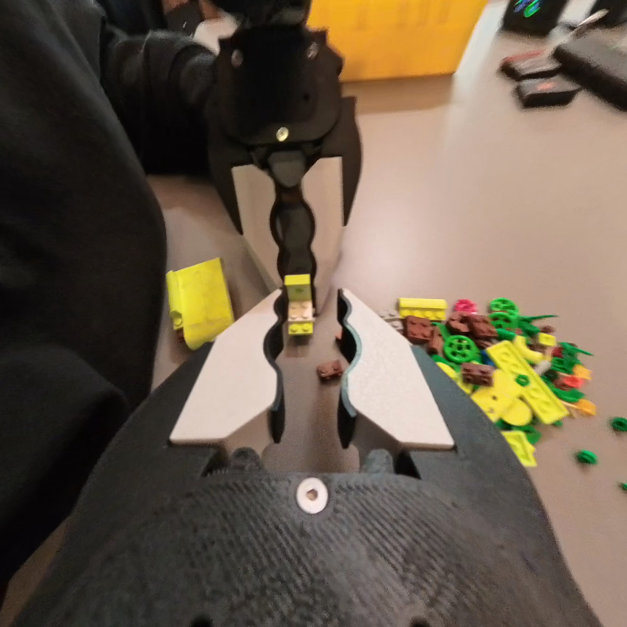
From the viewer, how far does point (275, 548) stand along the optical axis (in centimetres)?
4.3

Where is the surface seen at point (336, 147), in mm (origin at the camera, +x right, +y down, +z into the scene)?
(14, -101, 159)

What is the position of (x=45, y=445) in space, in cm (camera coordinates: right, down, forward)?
(-11.7, 5.8, 11.5)

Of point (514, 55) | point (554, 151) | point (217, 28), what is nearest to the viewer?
point (554, 151)

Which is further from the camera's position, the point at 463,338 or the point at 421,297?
the point at 421,297

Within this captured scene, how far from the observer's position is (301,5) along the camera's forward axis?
0.357 ft

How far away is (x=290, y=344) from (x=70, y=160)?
179mm

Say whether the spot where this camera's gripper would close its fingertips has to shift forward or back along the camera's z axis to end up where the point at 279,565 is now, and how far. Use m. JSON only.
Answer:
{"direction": "back", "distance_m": 0.111}

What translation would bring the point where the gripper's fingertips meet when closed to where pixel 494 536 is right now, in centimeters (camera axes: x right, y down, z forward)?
(3.1, 5.2, -10.8)

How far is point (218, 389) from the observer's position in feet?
0.249

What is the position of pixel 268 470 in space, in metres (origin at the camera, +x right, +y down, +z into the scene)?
(-0.026, 0.092, 0.154)

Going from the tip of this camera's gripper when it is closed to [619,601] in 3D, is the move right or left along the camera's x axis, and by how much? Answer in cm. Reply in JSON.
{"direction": "right", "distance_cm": 14.2}

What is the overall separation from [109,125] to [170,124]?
73 millimetres

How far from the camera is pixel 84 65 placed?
180 millimetres

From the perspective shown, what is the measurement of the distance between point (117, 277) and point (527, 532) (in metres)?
0.230

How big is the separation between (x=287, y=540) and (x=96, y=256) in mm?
206

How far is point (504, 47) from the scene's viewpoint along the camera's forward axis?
0.383 meters

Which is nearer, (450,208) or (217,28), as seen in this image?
(450,208)

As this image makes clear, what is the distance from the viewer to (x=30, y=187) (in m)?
0.143

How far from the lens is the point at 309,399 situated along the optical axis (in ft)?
0.562

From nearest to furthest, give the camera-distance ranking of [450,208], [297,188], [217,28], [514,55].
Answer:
[297,188], [450,208], [514,55], [217,28]

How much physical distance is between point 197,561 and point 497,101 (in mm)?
474

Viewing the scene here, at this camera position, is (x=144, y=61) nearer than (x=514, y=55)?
Yes

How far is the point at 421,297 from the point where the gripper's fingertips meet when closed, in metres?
0.096

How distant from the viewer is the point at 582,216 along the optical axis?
230 millimetres

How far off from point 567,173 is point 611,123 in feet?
0.369

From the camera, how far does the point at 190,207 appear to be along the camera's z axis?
25.9 cm
